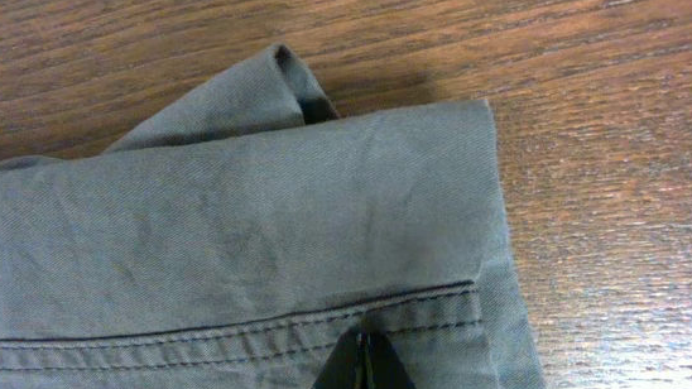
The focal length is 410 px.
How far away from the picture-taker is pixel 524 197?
0.319 feet

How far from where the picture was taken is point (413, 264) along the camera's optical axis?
96mm

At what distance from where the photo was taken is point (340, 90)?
0.354 feet

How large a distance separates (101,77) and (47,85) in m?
0.02

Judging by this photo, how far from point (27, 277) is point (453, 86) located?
133mm

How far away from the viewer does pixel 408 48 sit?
10.4cm

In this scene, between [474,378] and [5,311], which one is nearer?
[474,378]

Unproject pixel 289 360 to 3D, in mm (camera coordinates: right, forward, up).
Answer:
(-15, 108, -44)

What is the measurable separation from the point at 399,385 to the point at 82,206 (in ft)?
0.32

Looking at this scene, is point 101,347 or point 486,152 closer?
point 486,152

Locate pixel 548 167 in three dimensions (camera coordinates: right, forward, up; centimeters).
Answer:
(4.9, 9.6, 0.7)

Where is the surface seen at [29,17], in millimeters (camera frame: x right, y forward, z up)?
(-96, 129, 54)

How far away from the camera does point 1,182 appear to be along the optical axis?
12.0 centimetres

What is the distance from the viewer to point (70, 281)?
0.394 feet

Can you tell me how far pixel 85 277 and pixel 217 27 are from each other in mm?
80

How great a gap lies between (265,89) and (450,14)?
0.162 ft

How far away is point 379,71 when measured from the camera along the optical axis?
106 millimetres

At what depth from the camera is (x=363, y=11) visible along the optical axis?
0.351 feet

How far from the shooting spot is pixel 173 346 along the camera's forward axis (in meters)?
0.12
